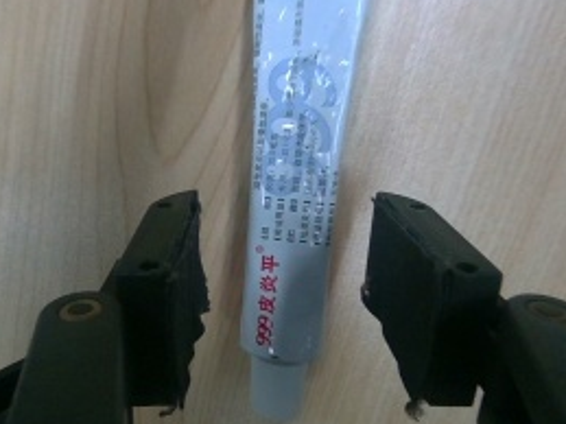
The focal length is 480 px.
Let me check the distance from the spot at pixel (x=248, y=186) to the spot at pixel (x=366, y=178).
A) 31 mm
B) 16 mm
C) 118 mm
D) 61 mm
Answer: A) 31 mm
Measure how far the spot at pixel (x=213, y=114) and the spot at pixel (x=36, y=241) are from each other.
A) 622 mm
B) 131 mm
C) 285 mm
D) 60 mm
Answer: D) 60 mm
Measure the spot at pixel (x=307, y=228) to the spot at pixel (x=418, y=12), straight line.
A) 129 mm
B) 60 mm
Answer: B) 60 mm
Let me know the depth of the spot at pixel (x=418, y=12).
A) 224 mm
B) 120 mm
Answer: B) 120 mm
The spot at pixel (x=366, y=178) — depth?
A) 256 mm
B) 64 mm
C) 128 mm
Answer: C) 128 mm
